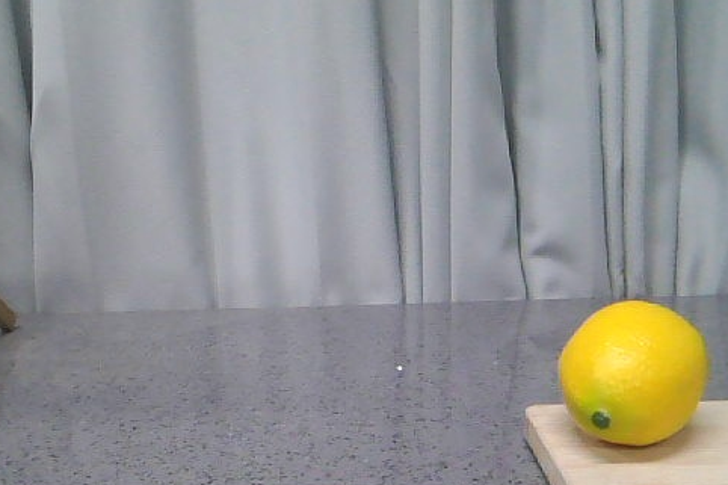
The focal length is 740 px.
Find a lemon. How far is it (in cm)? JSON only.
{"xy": [633, 366], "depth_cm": 34.7}
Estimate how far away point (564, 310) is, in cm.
70.0
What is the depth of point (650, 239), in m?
0.73
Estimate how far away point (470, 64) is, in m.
0.68
